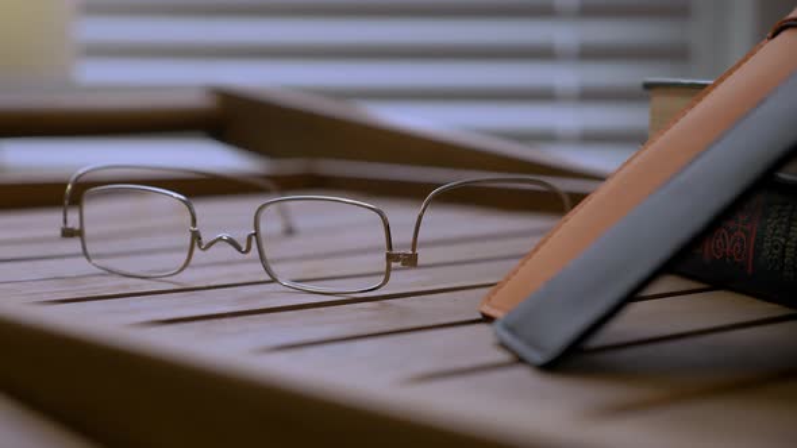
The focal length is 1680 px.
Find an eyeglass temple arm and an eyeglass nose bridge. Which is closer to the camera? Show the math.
Eyeglass temple arm: pixel (99, 168), depth ≈ 64.7 cm
Eyeglass nose bridge: pixel (224, 239), depth ≈ 57.3 cm
Comparison: 57.3 < 64.7
Answer: eyeglass nose bridge
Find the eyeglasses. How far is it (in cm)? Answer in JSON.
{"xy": [276, 234], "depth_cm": 69.4}
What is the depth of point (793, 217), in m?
0.503
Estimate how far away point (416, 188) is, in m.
0.814
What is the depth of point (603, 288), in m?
0.441
